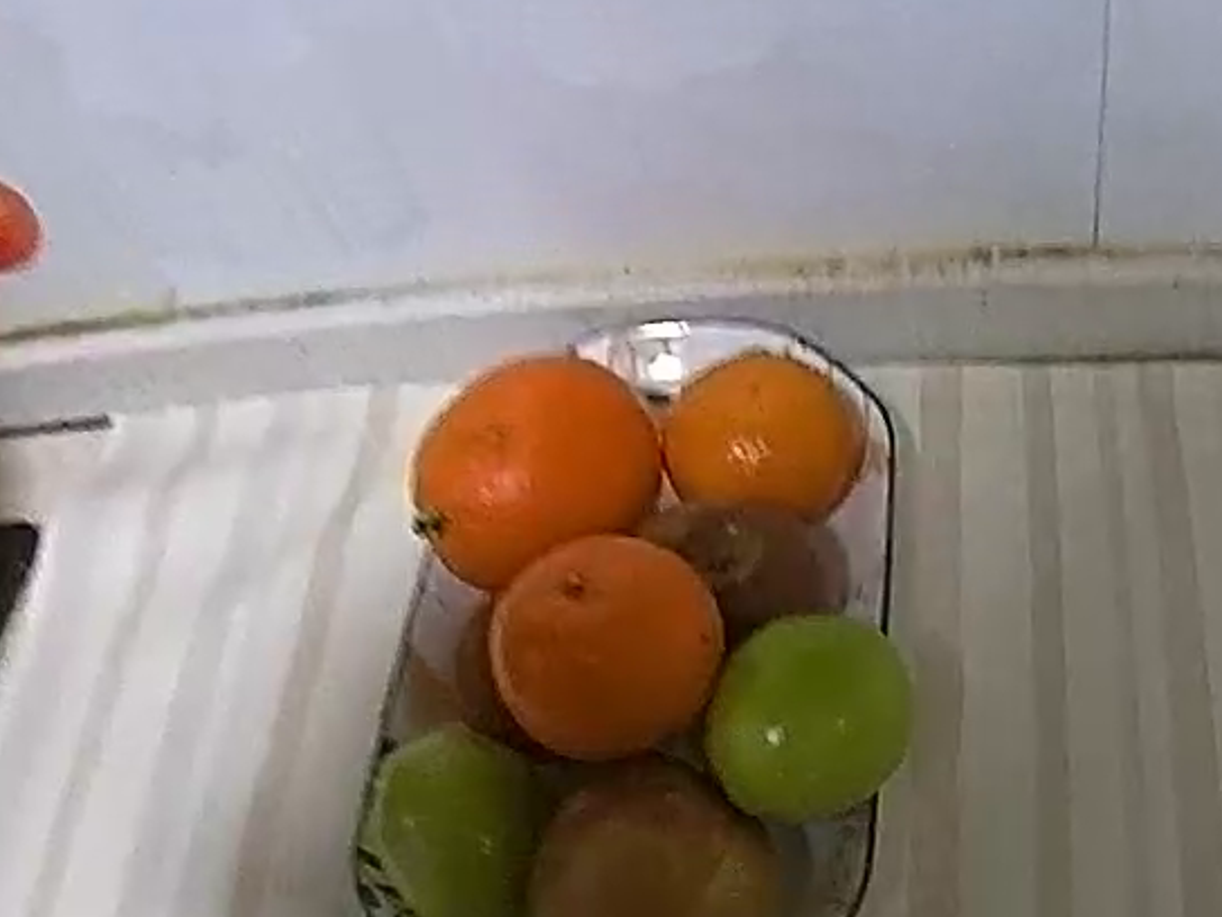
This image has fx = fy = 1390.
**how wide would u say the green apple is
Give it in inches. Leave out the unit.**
2.2

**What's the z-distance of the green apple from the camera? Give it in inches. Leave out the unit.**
14.5

